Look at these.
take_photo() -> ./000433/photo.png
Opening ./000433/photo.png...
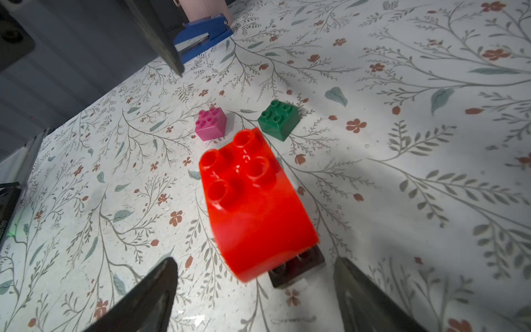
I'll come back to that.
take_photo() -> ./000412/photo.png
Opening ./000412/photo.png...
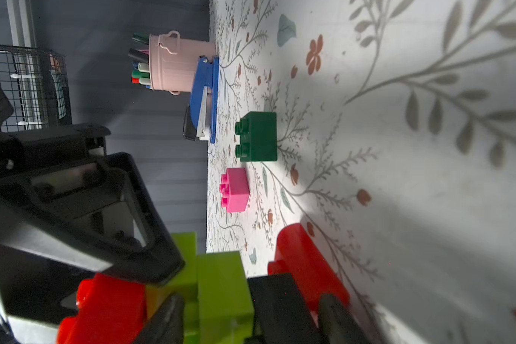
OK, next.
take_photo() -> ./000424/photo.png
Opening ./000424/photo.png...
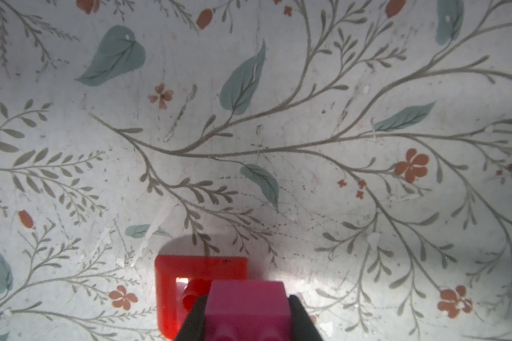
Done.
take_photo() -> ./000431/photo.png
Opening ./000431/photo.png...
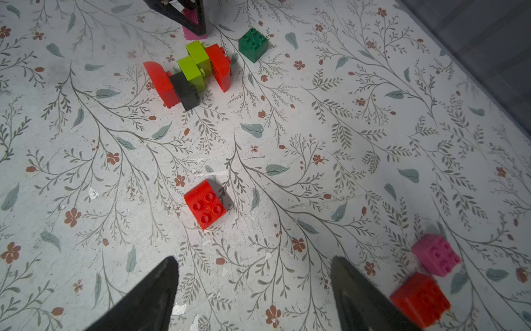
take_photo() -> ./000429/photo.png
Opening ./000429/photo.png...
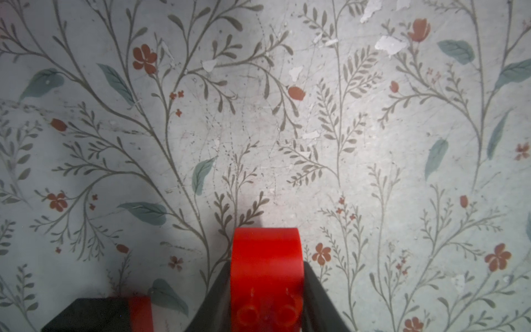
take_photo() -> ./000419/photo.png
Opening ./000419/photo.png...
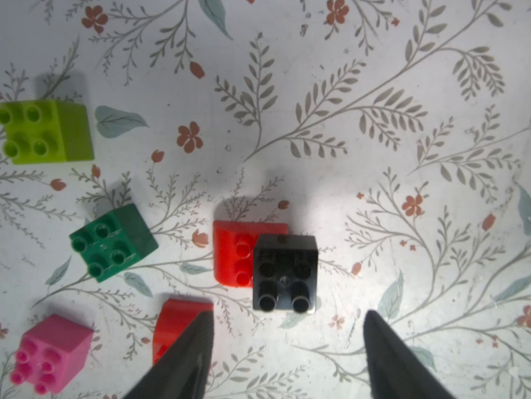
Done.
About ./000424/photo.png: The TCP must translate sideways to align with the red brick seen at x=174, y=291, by 34 millimeters to the left.
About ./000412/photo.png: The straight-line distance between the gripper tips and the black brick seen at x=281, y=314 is 13 millimeters.
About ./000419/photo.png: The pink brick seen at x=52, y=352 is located 163 millimeters from the end effector's fingertips.
